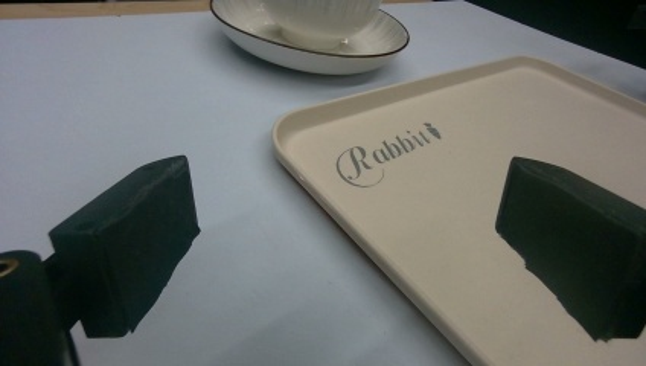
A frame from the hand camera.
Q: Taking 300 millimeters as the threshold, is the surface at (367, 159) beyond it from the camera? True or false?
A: False.
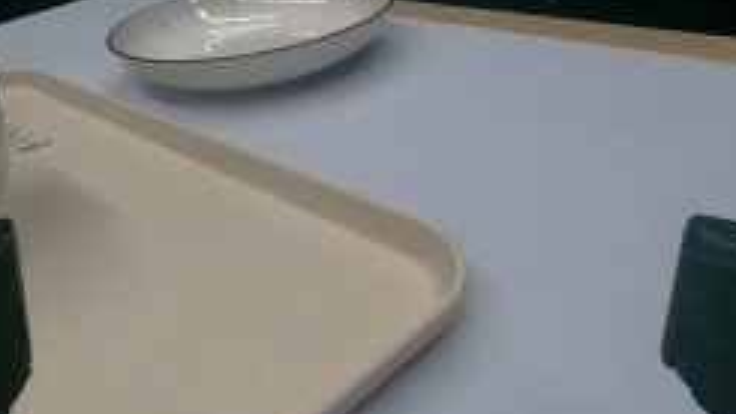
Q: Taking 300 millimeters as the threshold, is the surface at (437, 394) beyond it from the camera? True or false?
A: False.
